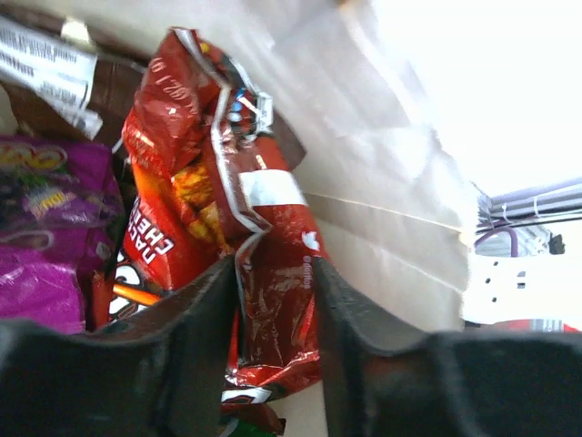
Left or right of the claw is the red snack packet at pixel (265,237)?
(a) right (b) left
b
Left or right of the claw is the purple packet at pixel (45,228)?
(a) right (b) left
b
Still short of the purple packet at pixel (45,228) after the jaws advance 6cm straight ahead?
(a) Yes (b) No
b
